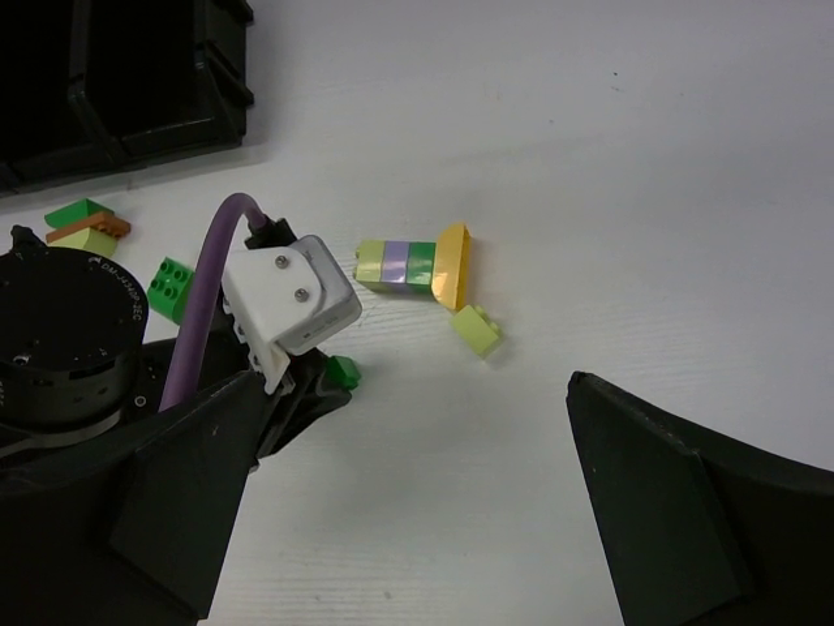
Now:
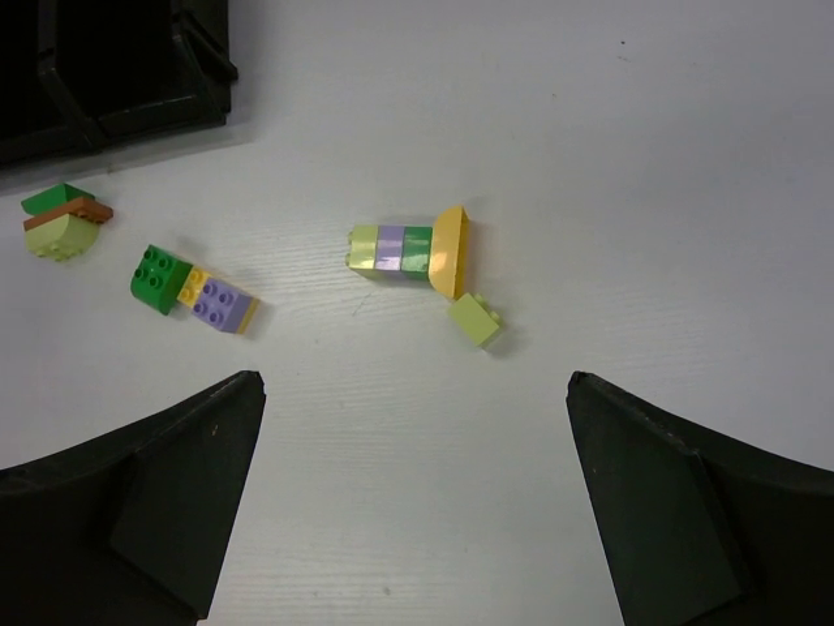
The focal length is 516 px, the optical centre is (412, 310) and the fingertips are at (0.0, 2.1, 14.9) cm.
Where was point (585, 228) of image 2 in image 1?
[581, 246]
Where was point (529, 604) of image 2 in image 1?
[530, 610]
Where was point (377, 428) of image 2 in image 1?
[380, 434]
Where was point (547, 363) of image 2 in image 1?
[545, 372]
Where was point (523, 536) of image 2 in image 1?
[523, 542]
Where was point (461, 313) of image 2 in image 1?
[463, 324]
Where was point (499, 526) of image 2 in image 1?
[500, 531]
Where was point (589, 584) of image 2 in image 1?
[589, 591]
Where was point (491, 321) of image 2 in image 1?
[491, 332]
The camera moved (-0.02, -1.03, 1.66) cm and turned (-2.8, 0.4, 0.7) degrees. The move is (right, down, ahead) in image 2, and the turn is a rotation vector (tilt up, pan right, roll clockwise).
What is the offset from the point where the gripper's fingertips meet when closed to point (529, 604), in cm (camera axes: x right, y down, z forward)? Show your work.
Match in image 1: (530, 610)
Lens distortion: small
With the camera's turn undone = (530, 610) rotated by (2.8, -0.4, -0.7) degrees = (527, 575)
Shift in y = 575 - 604 = -29 px
Pixels from centre = 575 - 310 = 265 px
Depth = (focal length × move down - pixels from centre × move ahead) / shift = (516 × (-1.03) - 265 × 1.66) / (-29) = (-531.48 - 439.9) / (-29) = -971.38 / (-29) = 33.5 cm
Right of the camera ≈ 7.7 cm
Down from the camera ≈ 19.3 cm
Offset = (right, down, depth) - fingertips = (7.7, 19.3, 33.5) - (0.0, 2.1, 14.9) = (7.7, 17.2, 18.6) cm
Between the fingers? no
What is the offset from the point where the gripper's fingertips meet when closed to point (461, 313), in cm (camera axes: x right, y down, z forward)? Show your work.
Match in image 1: (463, 324)
Lens distortion: small
With the camera's turn undone = (463, 324) rotated by (2.8, -0.4, -0.7) degrees = (459, 298)
Shift in y = 298 - 313 = -15 px
Pixels from centre = 298 - 310 = -12 px
Depth = (focal length × move down - pixels from centre × move ahead) / shift = (516 × (-1.03) - (-12) × 1.66) / (-15) = (-531.48 - (-19.92)) / (-15) = -511.56 / (-15) = 34.1 cm
Right of the camera = (x - centre x) × depth / focal length = (461 - 412) × 34.1 / 516 = 3.2 cm
Down from the camera = (y - centre y) × depth / focal length = (313 - 310) × 34.1 / 516 = 0.2 cm
Offset = (right, down, depth) - fingertips = (3.2, 0.2, 34.1) - (0.0, 2.1, 14.9) = (3.2, -1.9, 19.2) cm
Between the fingers? no
